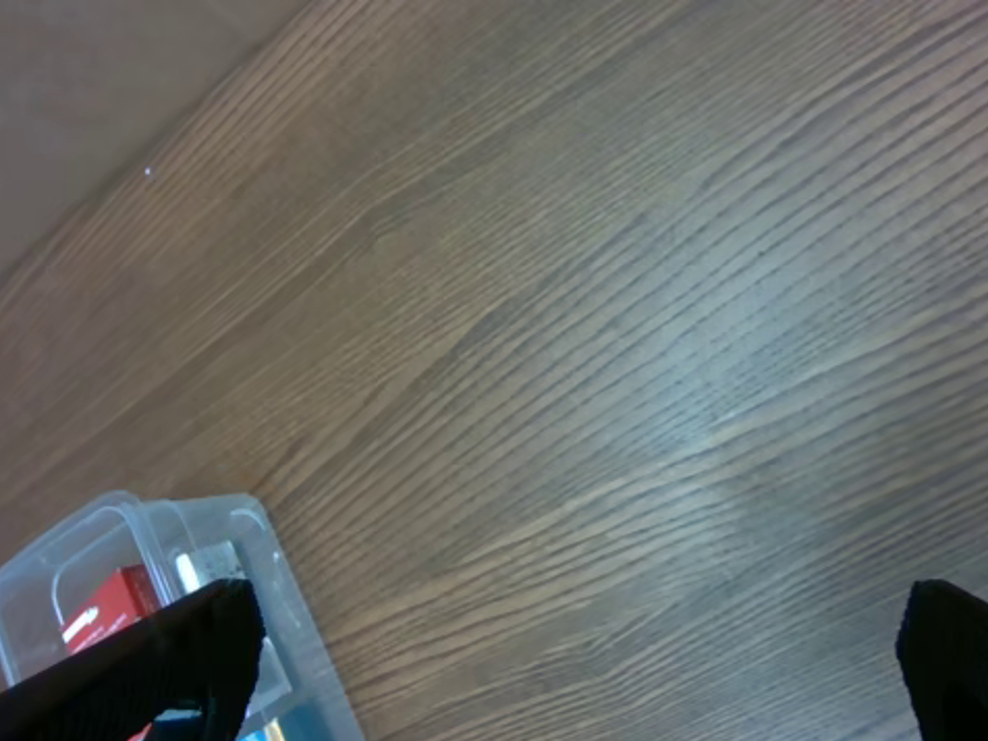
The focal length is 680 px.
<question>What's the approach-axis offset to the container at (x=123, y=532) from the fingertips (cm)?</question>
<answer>24.0 cm.</answer>
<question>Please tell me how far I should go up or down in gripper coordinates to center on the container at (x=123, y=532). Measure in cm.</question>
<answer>Down by 17.5 cm.</answer>
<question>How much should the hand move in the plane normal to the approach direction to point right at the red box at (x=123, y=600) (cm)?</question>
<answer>Left by 26.2 cm and down by 21.2 cm.</answer>
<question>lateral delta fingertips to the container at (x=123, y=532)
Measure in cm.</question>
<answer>Left by 26.2 cm.</answer>
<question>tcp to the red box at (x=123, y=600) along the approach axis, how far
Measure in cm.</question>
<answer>22.4 cm.</answer>
